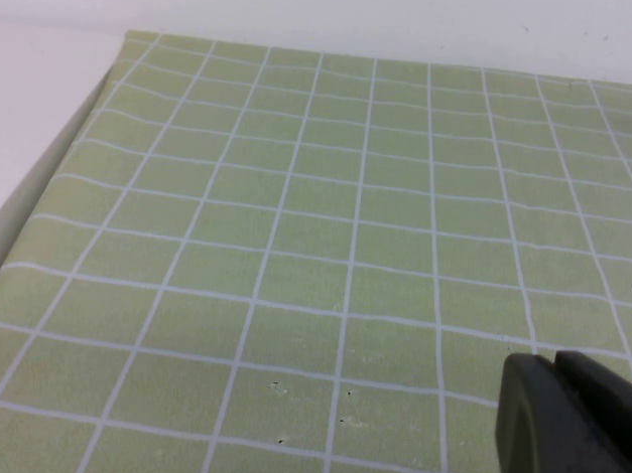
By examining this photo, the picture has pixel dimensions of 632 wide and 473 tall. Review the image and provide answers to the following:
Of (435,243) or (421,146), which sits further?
(421,146)

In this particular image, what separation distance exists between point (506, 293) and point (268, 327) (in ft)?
0.482

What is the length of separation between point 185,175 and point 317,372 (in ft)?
0.641

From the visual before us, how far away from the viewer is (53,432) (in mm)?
282

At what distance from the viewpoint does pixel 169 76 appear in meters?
0.557

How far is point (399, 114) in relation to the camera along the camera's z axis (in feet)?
1.749

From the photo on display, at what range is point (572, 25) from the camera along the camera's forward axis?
593 millimetres

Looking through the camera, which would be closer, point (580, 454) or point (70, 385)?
point (580, 454)

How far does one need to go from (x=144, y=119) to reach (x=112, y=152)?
0.174 feet

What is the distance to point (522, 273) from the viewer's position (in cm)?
38.7

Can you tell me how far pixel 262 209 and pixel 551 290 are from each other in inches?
7.60

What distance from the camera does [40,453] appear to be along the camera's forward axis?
0.273 m

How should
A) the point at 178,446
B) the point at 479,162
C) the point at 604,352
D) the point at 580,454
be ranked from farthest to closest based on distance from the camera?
the point at 479,162 → the point at 604,352 → the point at 178,446 → the point at 580,454

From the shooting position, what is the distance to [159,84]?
1.789ft

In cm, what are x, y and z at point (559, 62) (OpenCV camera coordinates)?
(24.3, -17.3, 61.6)

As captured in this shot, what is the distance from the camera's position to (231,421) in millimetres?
292

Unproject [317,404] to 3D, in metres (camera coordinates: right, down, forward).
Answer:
(0.000, 0.084, 0.303)

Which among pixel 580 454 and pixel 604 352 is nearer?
pixel 580 454

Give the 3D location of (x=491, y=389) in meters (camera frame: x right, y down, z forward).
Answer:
(0.091, 0.080, 0.317)

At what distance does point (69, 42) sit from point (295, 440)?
479 millimetres

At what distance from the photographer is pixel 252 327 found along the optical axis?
1.106ft

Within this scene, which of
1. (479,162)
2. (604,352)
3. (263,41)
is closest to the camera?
(604,352)

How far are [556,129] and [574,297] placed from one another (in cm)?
20.9
